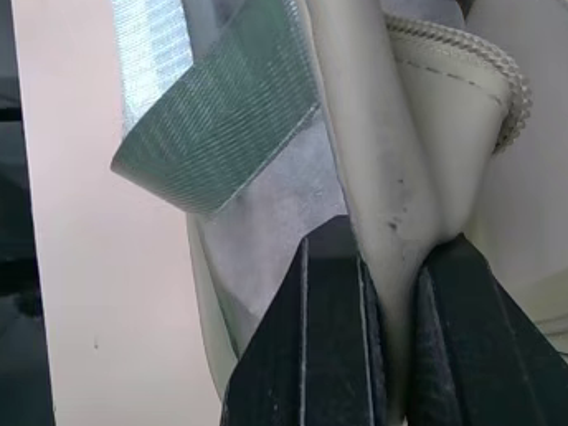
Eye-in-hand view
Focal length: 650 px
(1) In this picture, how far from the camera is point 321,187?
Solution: roughly 10.7 centimeters
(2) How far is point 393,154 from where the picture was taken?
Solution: roughly 7.3 centimeters
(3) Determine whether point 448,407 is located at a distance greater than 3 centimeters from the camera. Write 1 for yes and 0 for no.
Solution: 1
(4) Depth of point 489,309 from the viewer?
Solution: roughly 6.7 centimeters
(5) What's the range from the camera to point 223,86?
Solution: roughly 11.0 centimeters
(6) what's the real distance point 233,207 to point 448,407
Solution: roughly 8.1 centimeters
